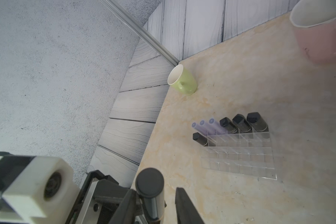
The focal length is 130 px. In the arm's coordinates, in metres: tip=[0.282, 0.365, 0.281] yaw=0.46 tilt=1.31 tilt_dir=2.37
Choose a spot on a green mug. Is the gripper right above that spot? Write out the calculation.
Green mug: pixel (183, 80)
Going straight down, the gripper lands at: (270, 214)
Error right in the picture ≈ -0.065 m
Error up in the picture ≈ 0.362 m
Picture right, in the arm's axes = (cos(yaw), sin(yaw)) = (cos(0.46), sin(0.46)) = (0.896, 0.444)
Picture up, in the arm's axes = (-sin(yaw), cos(yaw)) = (-0.444, 0.896)
Move = error right × picture right + error up × picture up = -0.065 × (0.896, 0.444) + 0.362 × (-0.444, 0.896) = (-0.219, 0.295) m
Target = tip + move = (0.282, 0.365) + (-0.219, 0.295) = (0.063, 0.660) m
Length of the move = √((-0.219)² + 0.295²) = 0.367 m
Lined up (within 0.02 m)? 0.367 ≥ 0.02, so no
